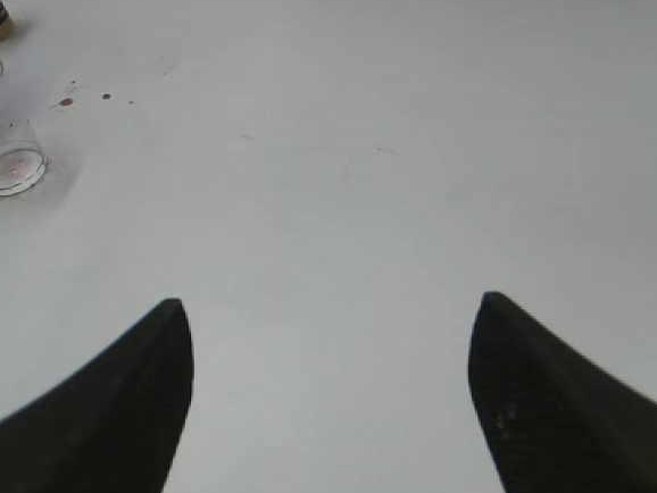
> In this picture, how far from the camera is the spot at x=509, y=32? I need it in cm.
52.1 cm
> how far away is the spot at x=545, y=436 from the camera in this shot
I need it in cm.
8.9 cm
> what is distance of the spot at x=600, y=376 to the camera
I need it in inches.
3.5 in
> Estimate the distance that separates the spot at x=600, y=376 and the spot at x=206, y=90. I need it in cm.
46.4 cm
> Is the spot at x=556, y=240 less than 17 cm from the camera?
no
